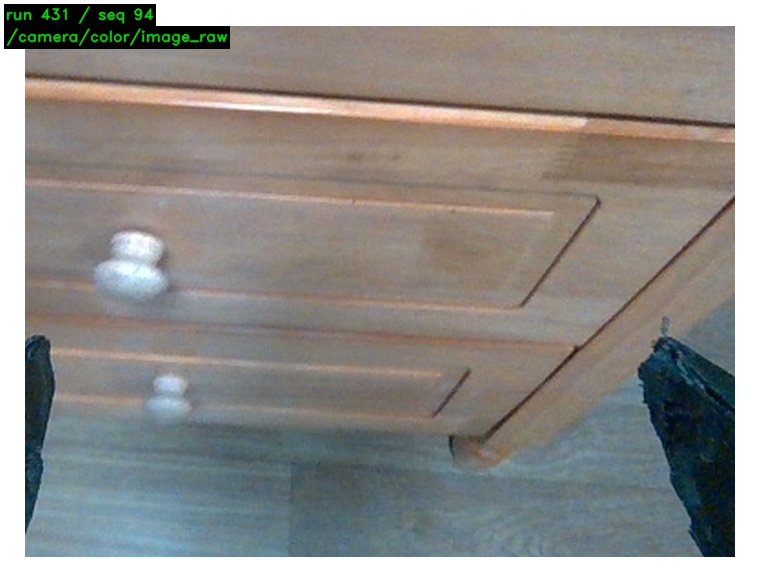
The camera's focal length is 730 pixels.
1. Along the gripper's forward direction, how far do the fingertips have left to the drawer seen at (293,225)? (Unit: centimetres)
12.1 centimeters
